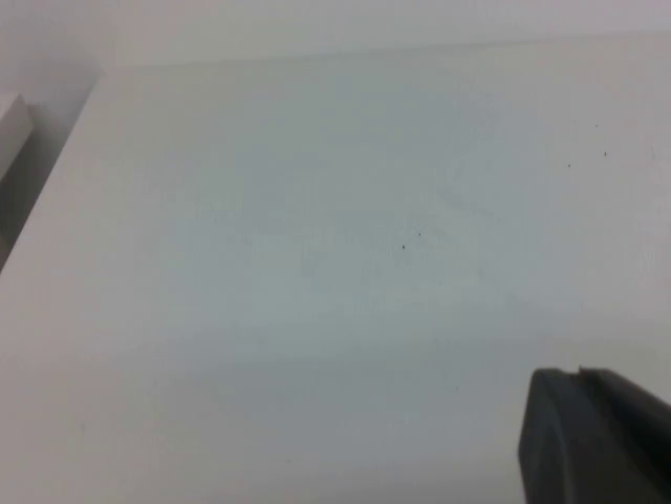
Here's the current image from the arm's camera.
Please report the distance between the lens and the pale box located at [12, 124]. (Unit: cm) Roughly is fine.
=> Depth: 56 cm.
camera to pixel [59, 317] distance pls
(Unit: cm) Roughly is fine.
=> 34 cm, roughly.
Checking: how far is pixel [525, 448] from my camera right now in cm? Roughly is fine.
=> Estimated at 12 cm.
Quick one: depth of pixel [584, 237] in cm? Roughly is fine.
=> Close to 36 cm.
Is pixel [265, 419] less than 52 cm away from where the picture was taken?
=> Yes.
